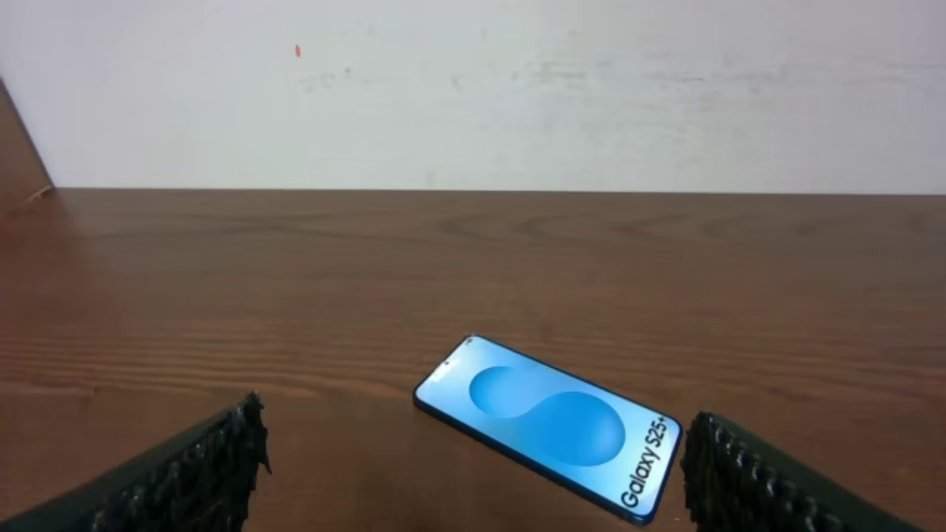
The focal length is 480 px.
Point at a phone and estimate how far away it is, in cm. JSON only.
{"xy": [589, 438], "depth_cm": 28.4}
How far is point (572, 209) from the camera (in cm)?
56.9
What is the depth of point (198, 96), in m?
0.556
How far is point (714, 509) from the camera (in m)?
0.085
